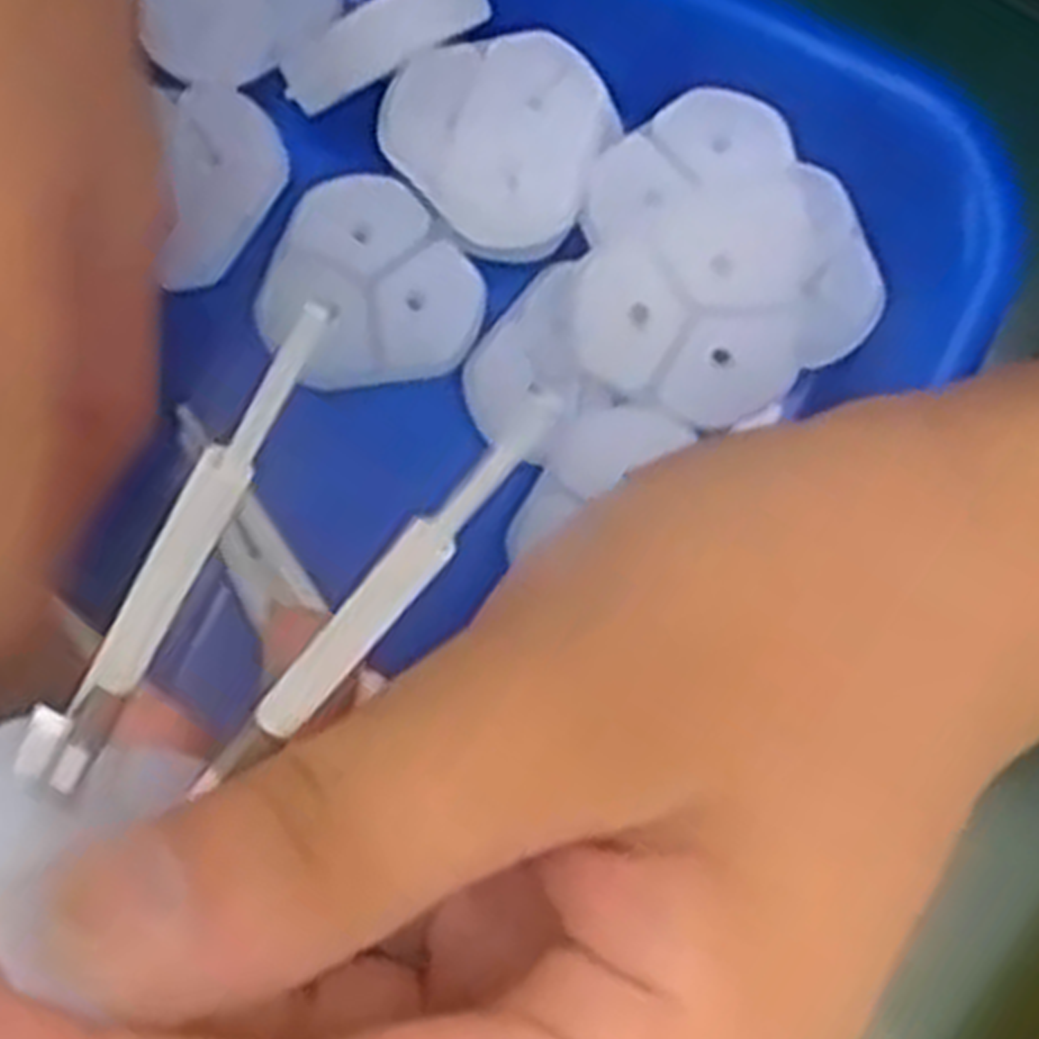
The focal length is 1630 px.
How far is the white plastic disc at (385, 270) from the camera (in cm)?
27.6
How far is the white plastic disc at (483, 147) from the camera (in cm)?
27.6
